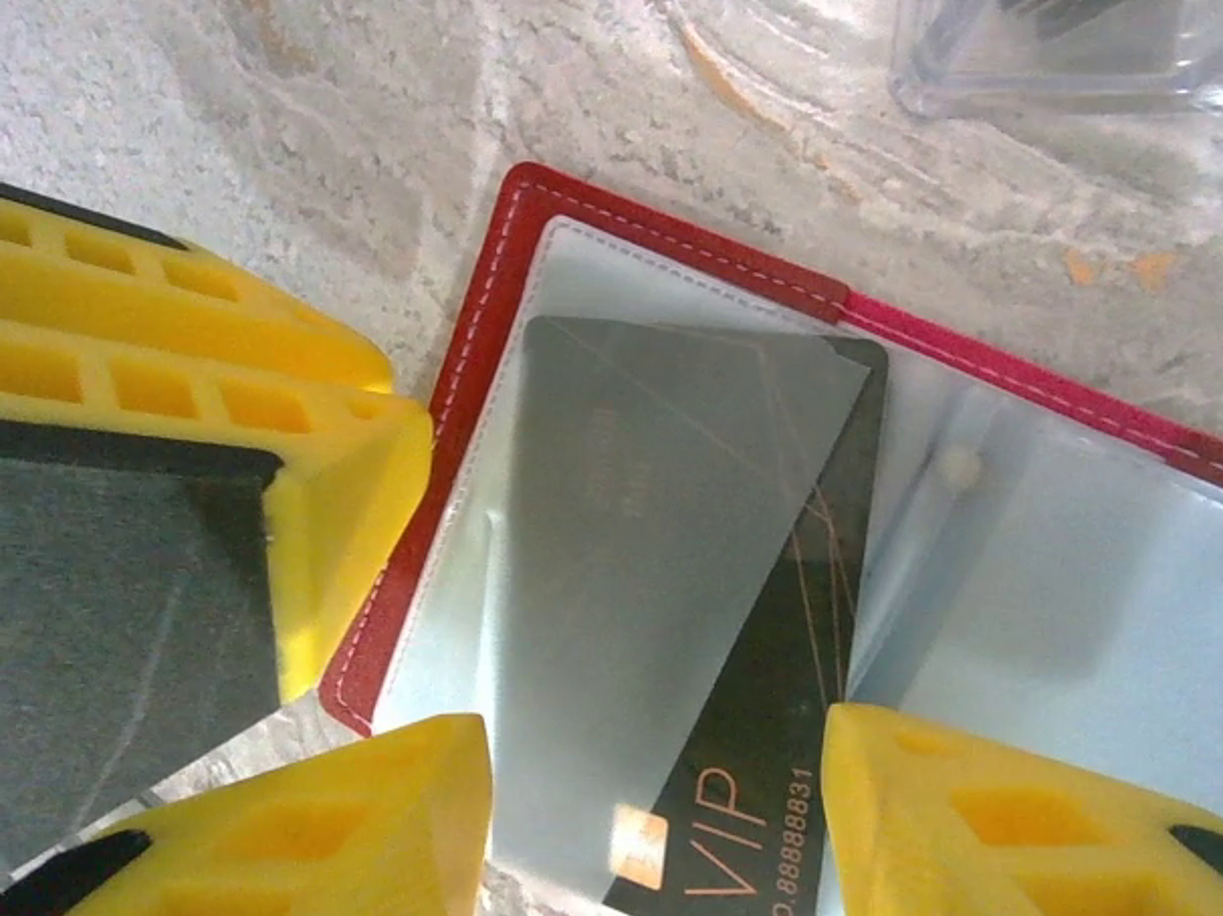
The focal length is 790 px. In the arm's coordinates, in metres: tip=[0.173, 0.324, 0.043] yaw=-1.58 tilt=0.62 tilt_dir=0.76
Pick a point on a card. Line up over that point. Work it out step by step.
Card: pixel (757, 773)
Spot straight below the gripper: (734, 685)
Error right in the image: about 0.003 m
Error up in the image: about -0.013 m
Image right, in the arm's axes = (cos(yaw), sin(yaw)) = (cos(-1.58), sin(-1.58)) = (-0.009, -1.000)
Image up, in the arm's axes = (-sin(yaw), cos(yaw)) = (1.000, -0.009)
Move = error right * image right + error up * image up = 0.003 * (-0.009, -1.000) + (-0.013) * (1.000, -0.009) = (-0.013, -0.003) m
Goal = tip + move = (0.173, 0.324) + (-0.013, -0.003) = (0.160, 0.321) m
Distance to move = sqrt((-0.013)^2 + (-0.003)^2) = 0.013 m
Lined up to begin with (within 0.02 m)? 0.013 < 0.02, so yes
